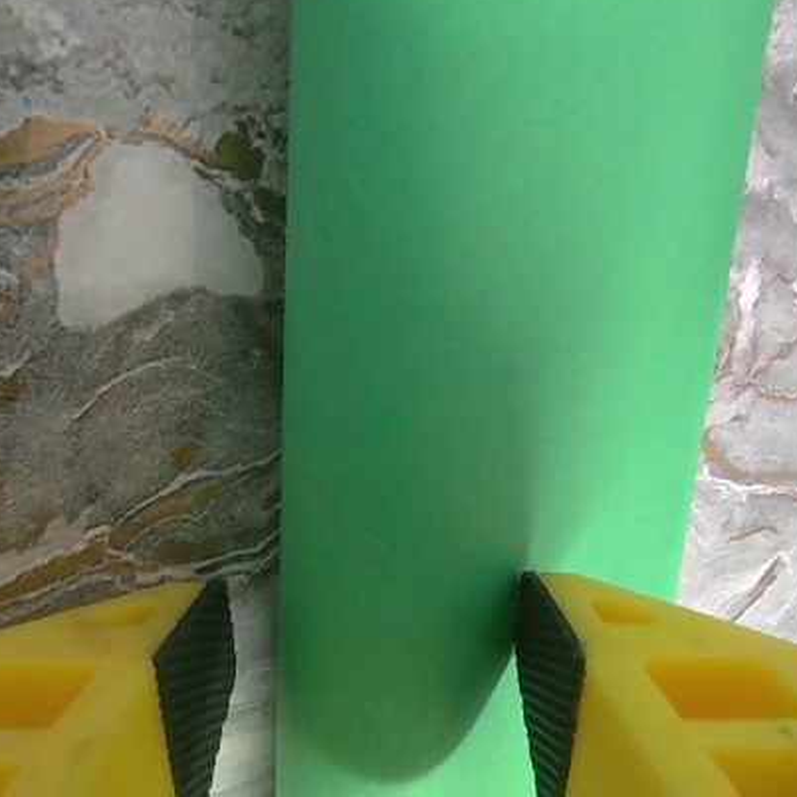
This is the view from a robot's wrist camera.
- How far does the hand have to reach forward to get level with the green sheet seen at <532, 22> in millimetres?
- 15 millimetres
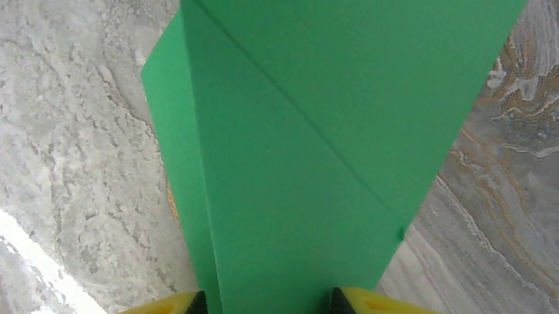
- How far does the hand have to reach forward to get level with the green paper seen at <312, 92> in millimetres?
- 8 millimetres
